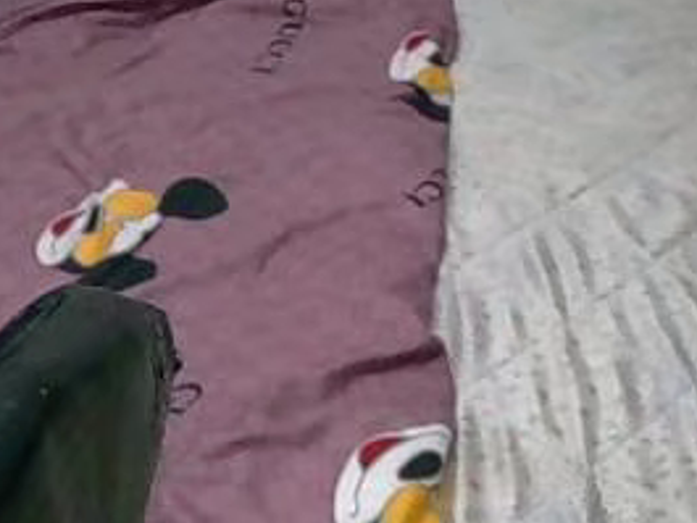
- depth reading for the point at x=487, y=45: 40.1 inches
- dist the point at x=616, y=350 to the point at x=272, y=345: 8.3 inches
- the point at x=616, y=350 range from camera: 25.8 inches
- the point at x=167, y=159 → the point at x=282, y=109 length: 4.3 inches
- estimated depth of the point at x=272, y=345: 25.6 inches
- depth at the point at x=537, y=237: 29.8 inches
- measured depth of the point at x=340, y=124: 34.0 inches
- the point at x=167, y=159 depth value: 33.0 inches
